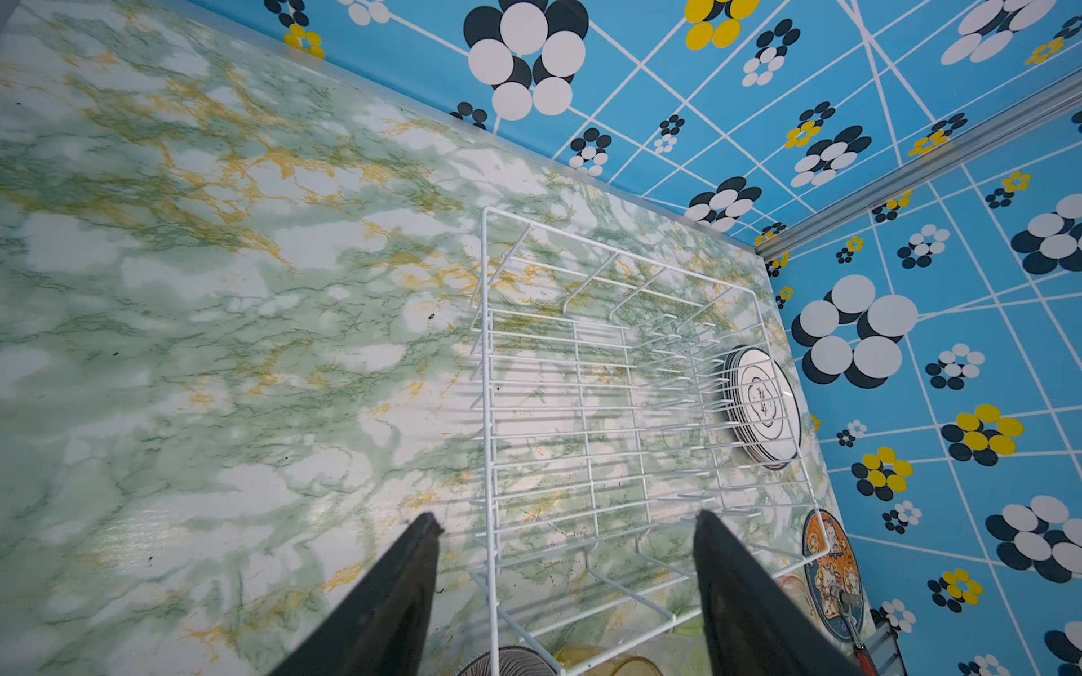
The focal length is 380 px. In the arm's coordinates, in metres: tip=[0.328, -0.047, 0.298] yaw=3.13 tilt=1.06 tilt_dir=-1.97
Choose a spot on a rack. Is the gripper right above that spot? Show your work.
Rack: pixel (606, 332)
Where the gripper would land: (360, 528)
Offset right in the picture: about 0.266 m
Offset up in the picture: about 0.228 m
Picture right, in the arm's axes = (cos(yaw), sin(yaw)) = (cos(3.13), sin(3.13)) = (-1.000, 0.012)
Picture up, in the arm's axes = (-sin(yaw), cos(yaw)) = (-0.012, -1.000)
Move = offset right * picture right + offset up * picture up = 0.266 * (-1.000, 0.012) + 0.228 * (-0.012, -1.000) = (-0.269, -0.225) m
Goal = tip + move = (0.328, -0.047) + (-0.269, -0.225) = (0.059, -0.272) m
Length of the move = sqrt((-0.269)^2 + (-0.225)^2) = 0.351 m
Lined up (within 0.02 m)? 0.351 >= 0.02, so no
